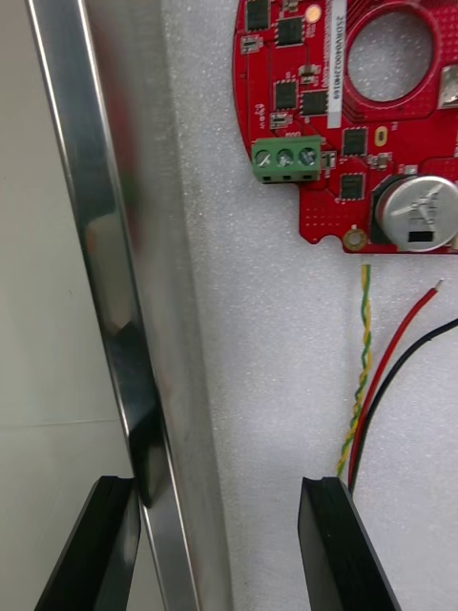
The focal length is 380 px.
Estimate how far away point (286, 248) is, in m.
0.104
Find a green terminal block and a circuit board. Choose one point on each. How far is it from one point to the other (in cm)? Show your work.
Green terminal block: at (269, 159), depth ≈ 8.6 cm
Circuit board: at (296, 102), depth ≈ 9.3 cm
Difference in the image plane ≈ 1.9 cm
Depth difference = 9.3 - 8.6 = 0.7 cm
Total distance = √(difference in the image plane² + depth difference²) = √(1.9² + 0.7²) = 2.0 cm
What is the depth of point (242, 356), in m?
0.116
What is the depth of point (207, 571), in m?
0.125
